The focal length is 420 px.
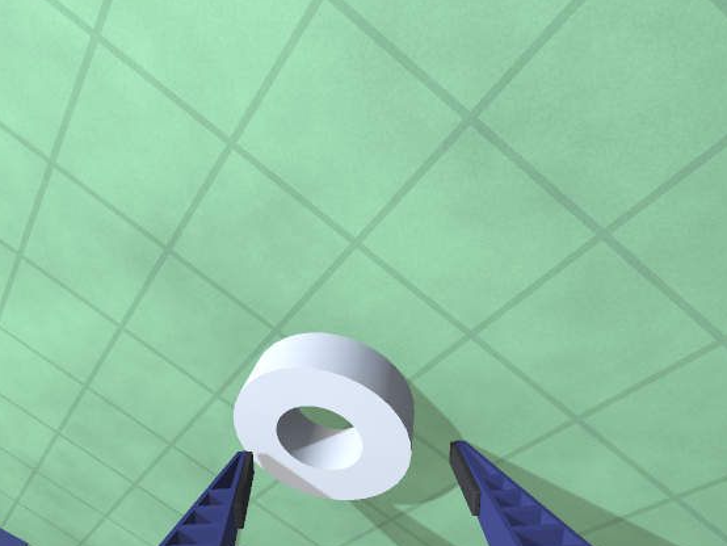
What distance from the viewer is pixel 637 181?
11.3 cm

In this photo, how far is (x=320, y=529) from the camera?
214 millimetres

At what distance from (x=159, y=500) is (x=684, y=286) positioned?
257 mm

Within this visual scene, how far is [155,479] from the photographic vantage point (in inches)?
8.66

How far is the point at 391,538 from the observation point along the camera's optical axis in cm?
20.6

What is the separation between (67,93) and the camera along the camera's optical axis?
12.5cm

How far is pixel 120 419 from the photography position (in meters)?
0.201

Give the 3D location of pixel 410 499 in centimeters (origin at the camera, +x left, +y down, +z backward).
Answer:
(-1.9, 9.8, -19.0)

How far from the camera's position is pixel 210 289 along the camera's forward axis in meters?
0.153

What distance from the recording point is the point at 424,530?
19.9cm

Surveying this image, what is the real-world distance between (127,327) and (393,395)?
11.2cm

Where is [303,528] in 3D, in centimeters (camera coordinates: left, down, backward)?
(3.1, 12.8, -21.6)

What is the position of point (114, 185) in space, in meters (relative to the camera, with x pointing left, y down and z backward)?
(0.086, -0.030, -0.138)

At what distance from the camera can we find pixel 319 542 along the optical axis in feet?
0.720
